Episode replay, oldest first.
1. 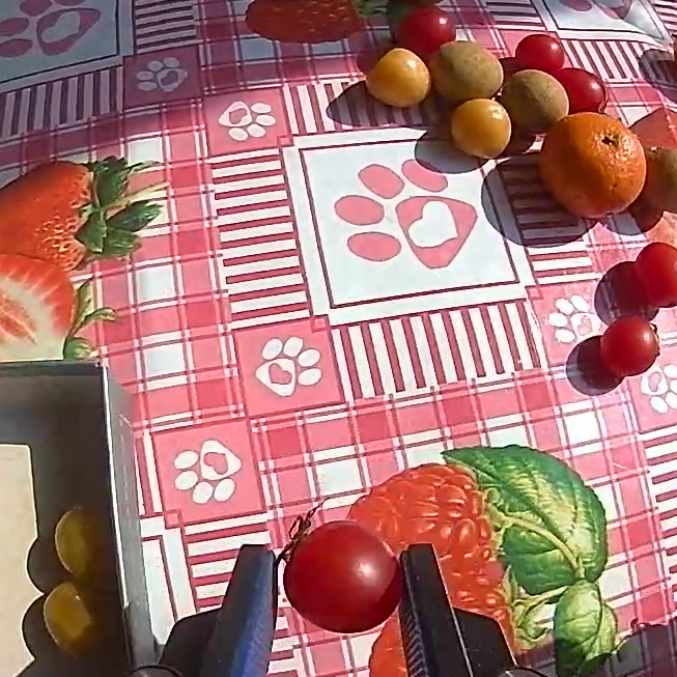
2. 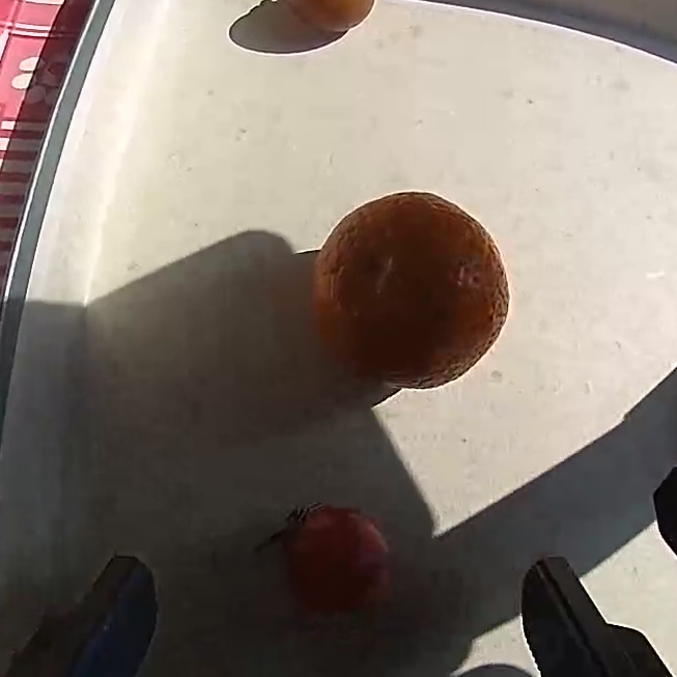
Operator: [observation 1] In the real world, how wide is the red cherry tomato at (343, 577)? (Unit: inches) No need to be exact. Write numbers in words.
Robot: one inch
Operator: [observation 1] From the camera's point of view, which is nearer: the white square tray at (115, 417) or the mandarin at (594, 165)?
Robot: the white square tray
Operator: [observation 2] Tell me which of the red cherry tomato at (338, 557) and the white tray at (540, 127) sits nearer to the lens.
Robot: the red cherry tomato
